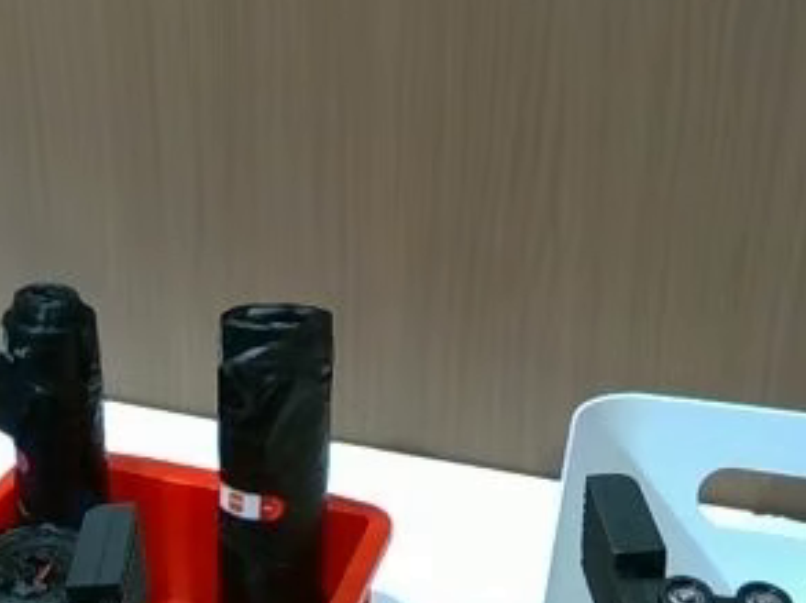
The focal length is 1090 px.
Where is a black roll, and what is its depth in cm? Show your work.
Pixel: (273, 375)
Edges: (221, 502), (323, 502)
Size in pixels = 323 - 221 = 102 px
Physical size ~ 4.1 cm
Depth = focal length * physical size / size in pixels = 1090 * 4.1 / 102 = 43.8 cm
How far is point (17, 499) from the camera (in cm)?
46.6
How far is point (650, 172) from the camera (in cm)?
54.3
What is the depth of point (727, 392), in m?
0.564
